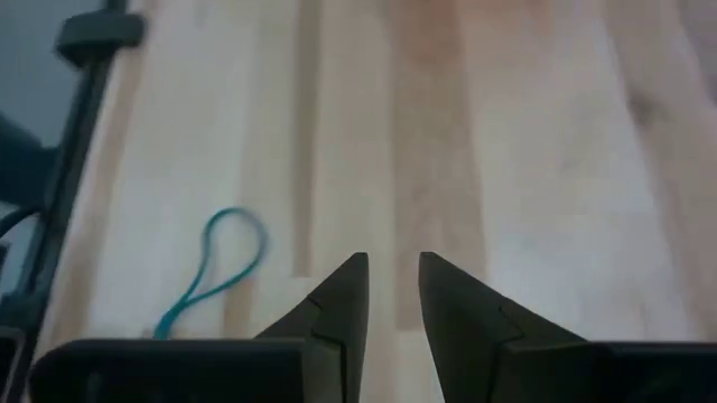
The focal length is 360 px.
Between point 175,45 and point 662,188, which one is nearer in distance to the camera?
point 662,188

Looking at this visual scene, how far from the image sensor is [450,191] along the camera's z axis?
0.639 ft

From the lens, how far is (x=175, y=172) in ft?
0.694

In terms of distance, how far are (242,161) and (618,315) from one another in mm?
209

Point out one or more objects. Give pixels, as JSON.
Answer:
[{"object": "green band", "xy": [213, 274]}]

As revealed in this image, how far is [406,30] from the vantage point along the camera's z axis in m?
0.231

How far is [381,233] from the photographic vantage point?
0.190 m

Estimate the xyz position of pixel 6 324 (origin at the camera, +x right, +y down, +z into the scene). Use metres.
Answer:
(-0.182, 0.062, 0.186)

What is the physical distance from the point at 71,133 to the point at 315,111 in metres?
0.155

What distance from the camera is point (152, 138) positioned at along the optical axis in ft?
0.723

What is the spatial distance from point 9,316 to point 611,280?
0.305 meters

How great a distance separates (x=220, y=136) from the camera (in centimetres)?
21.7

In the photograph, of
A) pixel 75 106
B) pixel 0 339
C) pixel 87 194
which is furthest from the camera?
pixel 75 106

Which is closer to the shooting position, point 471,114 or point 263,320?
point 263,320

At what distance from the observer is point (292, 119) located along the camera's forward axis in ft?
0.711

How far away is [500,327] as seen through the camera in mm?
63

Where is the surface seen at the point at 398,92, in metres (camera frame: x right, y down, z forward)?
(0.022, -0.067, 0.217)

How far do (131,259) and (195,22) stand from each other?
163 mm
